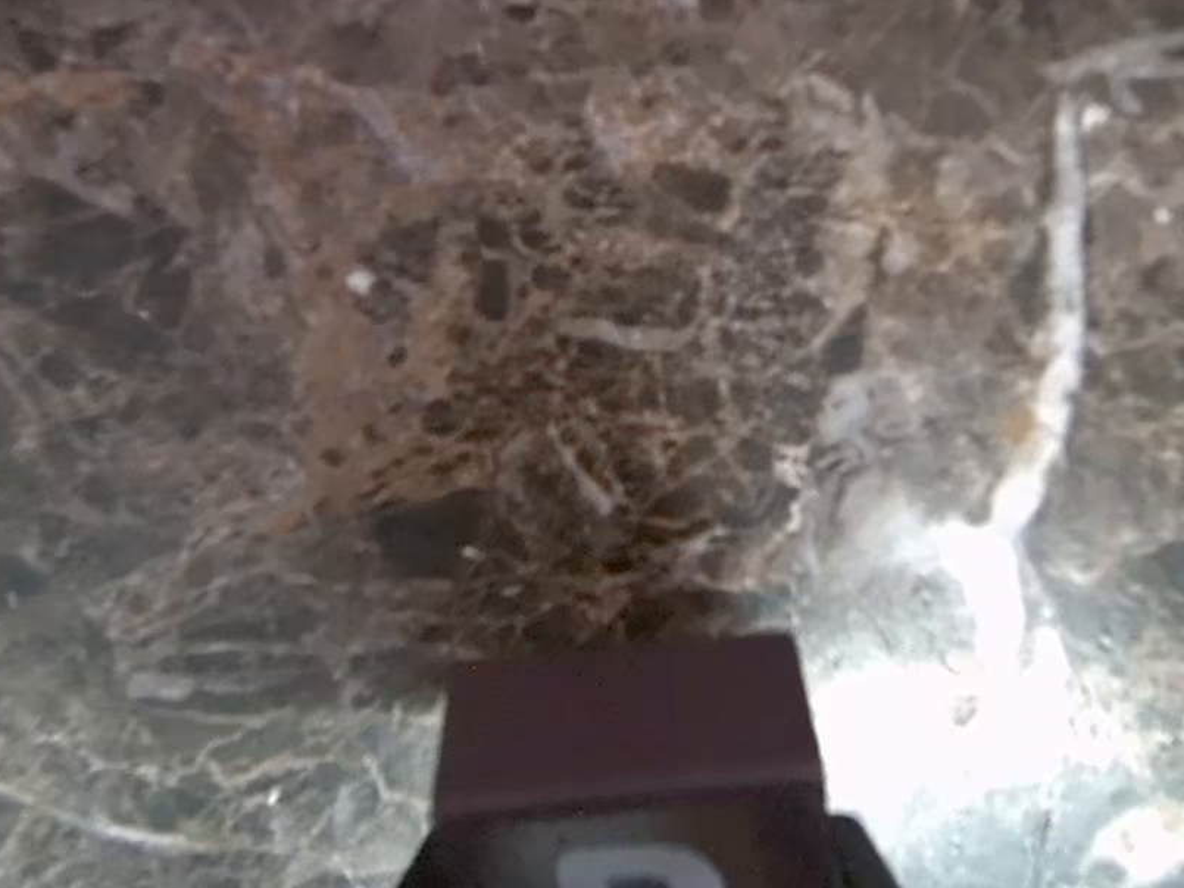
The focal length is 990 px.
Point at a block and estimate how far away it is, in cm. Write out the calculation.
Position in the image: (631, 840)
Opposite edges: (436, 855), (825, 816)
Span in the image = √((825 − 436)² + (855 − 816)²) = 391 px
Physical span ≈ 3.0 cm
Distance from the camera = focal length × physical span ÷ span in the image = 990 × 3.0 ÷ 391 = 7.6 cm
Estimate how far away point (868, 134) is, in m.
0.099
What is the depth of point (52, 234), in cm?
9.8
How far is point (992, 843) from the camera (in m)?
0.116
